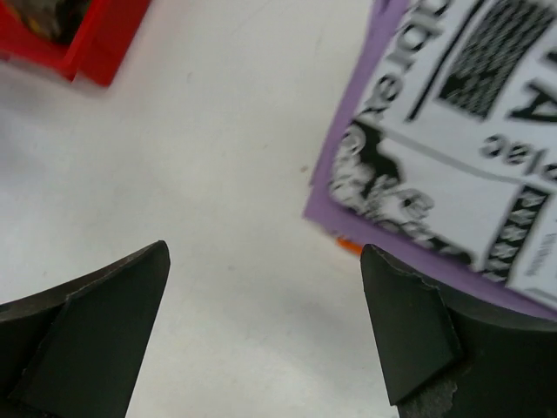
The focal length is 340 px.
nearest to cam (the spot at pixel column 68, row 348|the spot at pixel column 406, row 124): The spot at pixel column 68, row 348
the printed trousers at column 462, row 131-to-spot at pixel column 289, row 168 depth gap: 14.8 cm
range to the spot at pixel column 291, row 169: 38.9 cm
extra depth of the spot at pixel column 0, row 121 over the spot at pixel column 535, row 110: 29.9 cm
